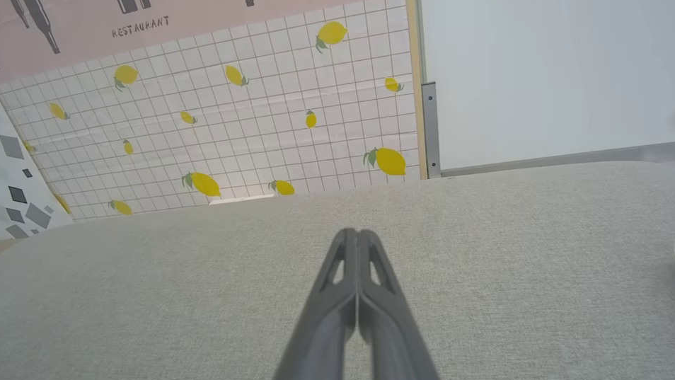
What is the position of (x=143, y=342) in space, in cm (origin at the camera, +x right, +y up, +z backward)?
(-16.8, -13.2, -29.8)

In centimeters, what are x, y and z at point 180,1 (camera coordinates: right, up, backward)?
(-39.0, 47.0, -89.1)

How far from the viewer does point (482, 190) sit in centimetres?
43.1

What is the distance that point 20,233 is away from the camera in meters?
1.35

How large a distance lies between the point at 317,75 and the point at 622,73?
0.85 meters

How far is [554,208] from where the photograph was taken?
36.3 cm

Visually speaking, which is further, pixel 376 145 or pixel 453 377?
pixel 376 145

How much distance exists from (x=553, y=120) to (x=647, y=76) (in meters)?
0.26

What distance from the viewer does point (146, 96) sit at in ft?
3.32

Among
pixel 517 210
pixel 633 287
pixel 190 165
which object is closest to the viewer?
pixel 633 287

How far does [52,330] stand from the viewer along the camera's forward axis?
0.34 metres

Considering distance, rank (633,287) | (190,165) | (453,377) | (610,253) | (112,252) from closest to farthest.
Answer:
(453,377) < (633,287) < (610,253) < (112,252) < (190,165)

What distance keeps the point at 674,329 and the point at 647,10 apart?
3.463 feet

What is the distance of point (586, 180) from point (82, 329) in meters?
0.57

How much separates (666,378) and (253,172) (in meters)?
1.01

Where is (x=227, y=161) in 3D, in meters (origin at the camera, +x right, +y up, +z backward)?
(-0.332, 0.085, -1.073)

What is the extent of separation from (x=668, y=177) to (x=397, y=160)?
640 mm

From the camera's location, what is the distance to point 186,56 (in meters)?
0.95

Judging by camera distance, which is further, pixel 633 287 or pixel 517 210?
pixel 517 210

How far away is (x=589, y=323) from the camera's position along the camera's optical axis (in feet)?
0.75

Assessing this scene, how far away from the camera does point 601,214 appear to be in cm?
33.7

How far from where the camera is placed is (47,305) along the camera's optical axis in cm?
38.2

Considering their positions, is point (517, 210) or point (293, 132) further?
point (293, 132)
